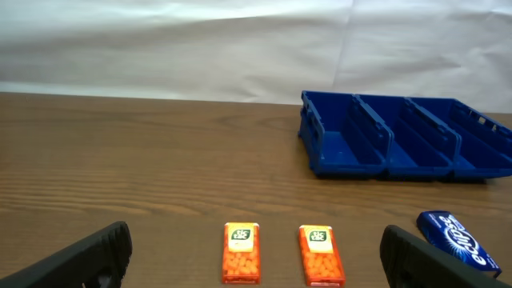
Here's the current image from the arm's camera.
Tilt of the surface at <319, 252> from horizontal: 3 degrees
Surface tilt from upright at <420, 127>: 1 degree
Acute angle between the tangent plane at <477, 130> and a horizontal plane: 87 degrees
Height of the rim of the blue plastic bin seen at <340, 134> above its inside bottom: 0.079 metres
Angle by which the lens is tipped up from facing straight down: 57 degrees
